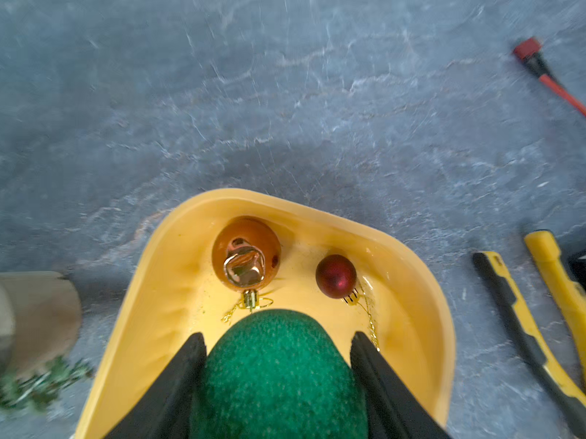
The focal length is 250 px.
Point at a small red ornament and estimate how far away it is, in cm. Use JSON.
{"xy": [336, 277], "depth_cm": 16.1}
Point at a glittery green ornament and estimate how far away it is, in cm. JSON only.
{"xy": [277, 373], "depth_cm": 6.9}
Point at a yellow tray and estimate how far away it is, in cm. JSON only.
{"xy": [170, 266], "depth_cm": 15.5}
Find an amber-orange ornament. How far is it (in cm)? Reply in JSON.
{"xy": [245, 254], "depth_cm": 15.2}
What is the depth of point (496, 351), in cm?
17.0
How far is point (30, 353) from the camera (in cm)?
15.4
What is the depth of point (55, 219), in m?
0.221
